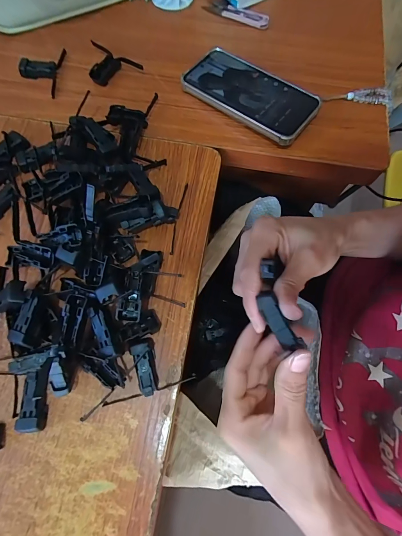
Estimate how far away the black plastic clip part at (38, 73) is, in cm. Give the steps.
Endpoints: (21, 58), (54, 98)
True span ~ 7.0 cm
Apparent span = sqrt((54 - 21)**2 + (98 - 58)**2) = 52 px
Focal length ~ 280 px
Distance from the camera = focal length * true span / apparent span = 280 * 7.0 / 52 = 37.7 cm
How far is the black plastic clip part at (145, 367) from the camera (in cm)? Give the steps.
Endpoints: (140, 339), (148, 396)
True span ~ 5.3 cm
Apparent span = sqrt((148 - 140)**2 + (396 - 339)**2) = 58 px
Distance from the camera = focal length * true span / apparent span = 280 * 5.3 / 58 = 25.6 cm
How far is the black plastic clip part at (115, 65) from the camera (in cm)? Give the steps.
Endpoints: (91, 43), (143, 69)
True span ~ 7.8 cm
Apparent span = sqrt((143 - 91)**2 + (69 - 43)**2) = 58 px
Distance from the camera = focal length * true span / apparent span = 280 * 7.8 / 58 = 37.7 cm
